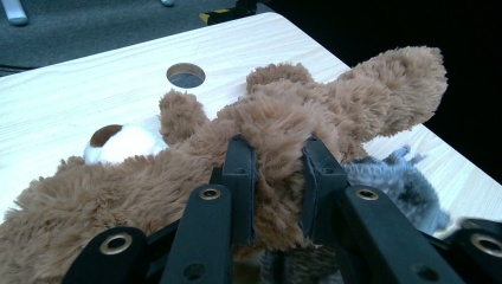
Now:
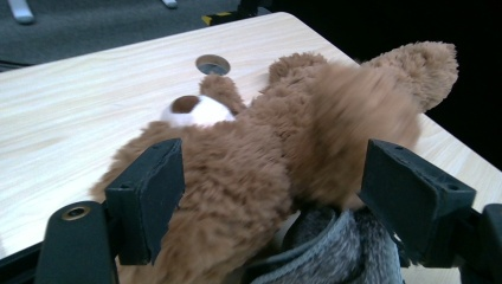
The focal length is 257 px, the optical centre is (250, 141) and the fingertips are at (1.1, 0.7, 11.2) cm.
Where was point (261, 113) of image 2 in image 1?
[204, 139]
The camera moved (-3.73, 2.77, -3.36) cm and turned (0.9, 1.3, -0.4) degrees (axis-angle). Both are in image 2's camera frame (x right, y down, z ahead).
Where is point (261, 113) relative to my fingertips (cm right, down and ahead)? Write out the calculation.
Match in image 1: (204, 139)
Lens distortion: small
Without the rotation = (204, 139) rotated by (-0.9, -1.3, 0.4) degrees = (198, 143)
Shift in x = 198 - 261 = -63 px
Pixels from centre = 198 - 250 = -52 px
Depth = (focal length * move right - pixels from centre * move ahead) / shift = (257 * (-3.73) - (-52) * (-3.36)) / (-63) = (-958.61 - 174.72) / (-63) = -1133.33 / (-63) = 18.0 cm
Right of the camera = (x - centre x) * depth / focal length = (261 - 250) * 18.0 / 257 = 0.8 cm
Down from the camera = (y - centre y) * depth / focal length = (113 - 141) * 18.0 / 257 = -2.0 cm
From the fingertips = (right, down, depth) - fingertips = (0.8, -2.0, 18.0) - (1.1, 0.7, 11.2) = (-0.3, -2.7, 6.8) cm
Between the fingers? no
